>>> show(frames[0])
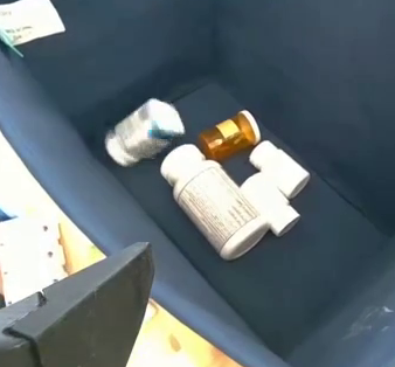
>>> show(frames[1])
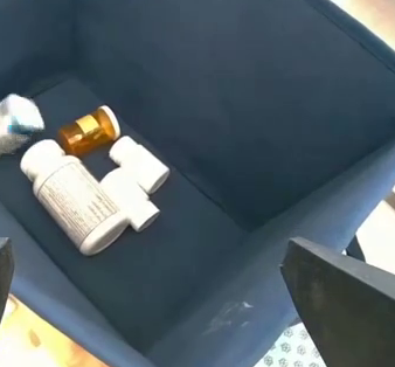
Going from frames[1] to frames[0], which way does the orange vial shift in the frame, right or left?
right
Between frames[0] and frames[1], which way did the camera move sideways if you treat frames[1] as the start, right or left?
left
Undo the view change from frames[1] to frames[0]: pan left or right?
right
